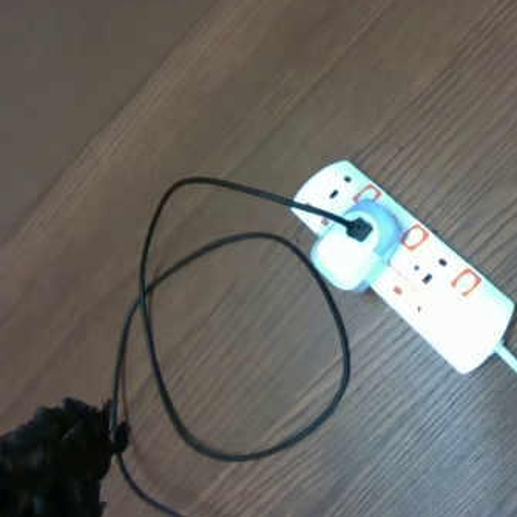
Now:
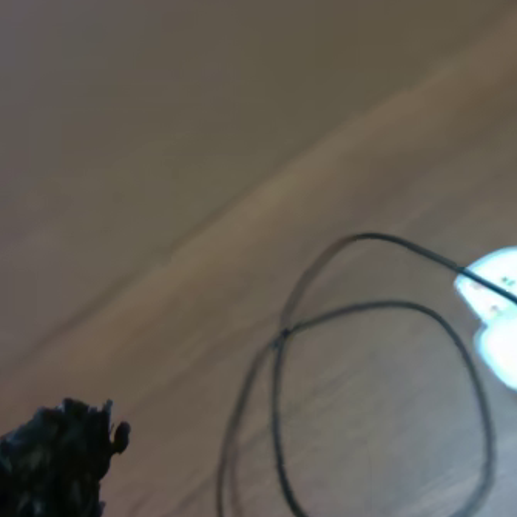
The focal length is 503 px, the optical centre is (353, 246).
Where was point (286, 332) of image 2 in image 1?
[146, 290]
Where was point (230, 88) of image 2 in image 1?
[12, 48]
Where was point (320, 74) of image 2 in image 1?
[113, 14]
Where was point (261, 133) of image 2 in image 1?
[69, 89]
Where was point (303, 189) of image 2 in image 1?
[132, 139]
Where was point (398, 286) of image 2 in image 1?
[243, 218]
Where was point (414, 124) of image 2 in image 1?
[228, 50]
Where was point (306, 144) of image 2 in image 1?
[124, 91]
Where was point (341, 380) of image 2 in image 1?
[209, 318]
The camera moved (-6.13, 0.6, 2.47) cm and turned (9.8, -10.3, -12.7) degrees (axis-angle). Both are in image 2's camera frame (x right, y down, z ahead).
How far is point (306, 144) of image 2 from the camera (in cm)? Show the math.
In image 1: (124, 91)
Lens distortion: small
With the camera's turn undone = (124, 91) rotated by (-9.8, 10.3, 12.7) degrees = (258, 155)
Parallax in x = 258 − 306 = -48 px
Pixels from centre = 258 − 353 = -95 px
Depth = (focal length × move right − pixels from centre × move ahead) / parallax = (503 × (-6.13) − (-95) × 2.47) / (-48) = (-3083.39 − (-234.65)) / (-48) = -2848.74 / (-48) = 59.3 cm
